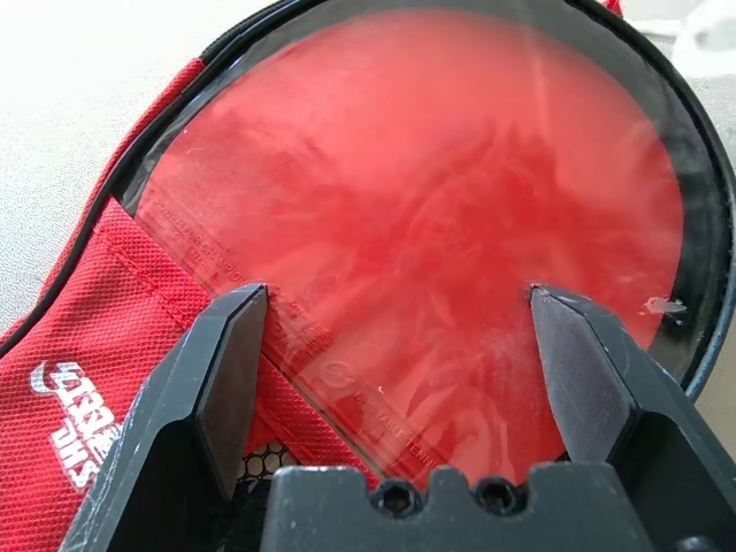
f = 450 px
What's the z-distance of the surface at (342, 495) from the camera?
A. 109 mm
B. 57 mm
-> B
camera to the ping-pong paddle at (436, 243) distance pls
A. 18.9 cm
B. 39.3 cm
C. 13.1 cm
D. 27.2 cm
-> C
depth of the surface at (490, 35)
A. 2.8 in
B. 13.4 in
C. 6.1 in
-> C
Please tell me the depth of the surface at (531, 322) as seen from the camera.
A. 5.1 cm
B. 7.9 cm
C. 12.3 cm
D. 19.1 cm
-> C
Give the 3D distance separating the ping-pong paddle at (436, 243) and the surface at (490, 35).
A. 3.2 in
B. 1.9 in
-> A
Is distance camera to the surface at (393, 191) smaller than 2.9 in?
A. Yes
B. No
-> B
